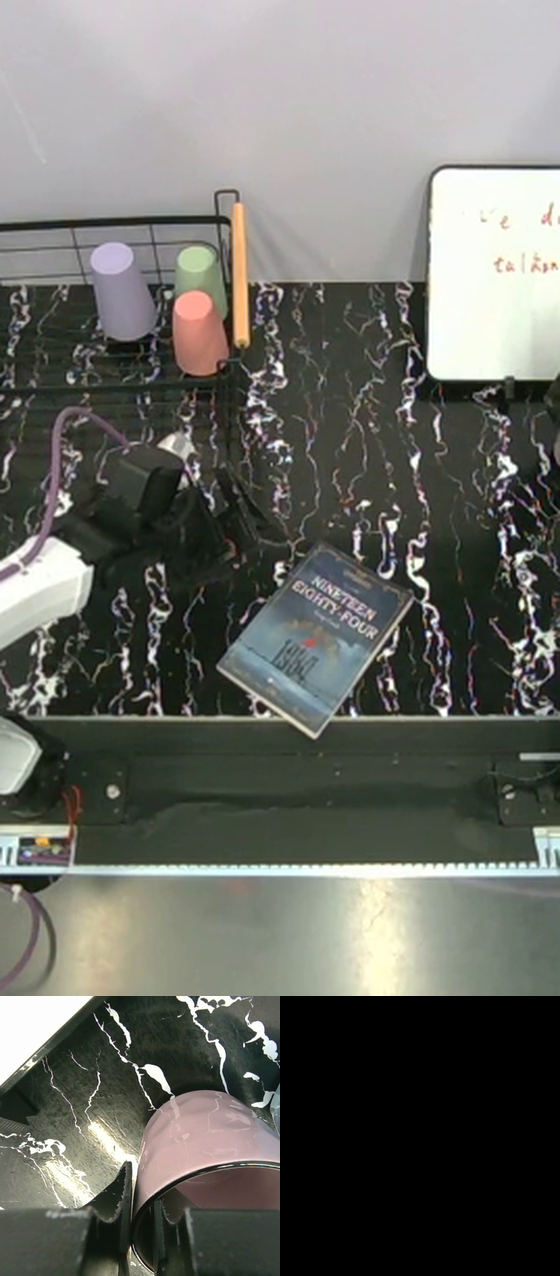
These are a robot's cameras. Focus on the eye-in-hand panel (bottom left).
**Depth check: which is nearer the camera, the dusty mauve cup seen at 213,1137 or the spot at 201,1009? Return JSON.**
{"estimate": "dusty mauve cup seen at 213,1137"}

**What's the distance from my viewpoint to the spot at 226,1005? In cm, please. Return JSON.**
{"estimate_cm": 13.9}

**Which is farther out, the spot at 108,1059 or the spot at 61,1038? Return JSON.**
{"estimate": "spot at 108,1059"}

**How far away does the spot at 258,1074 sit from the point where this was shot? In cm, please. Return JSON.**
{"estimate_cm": 15.5}

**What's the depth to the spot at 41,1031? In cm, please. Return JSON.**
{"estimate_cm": 12.6}

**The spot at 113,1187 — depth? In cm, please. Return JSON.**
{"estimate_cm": 10.1}

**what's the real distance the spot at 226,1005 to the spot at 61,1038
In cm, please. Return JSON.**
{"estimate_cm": 10.2}

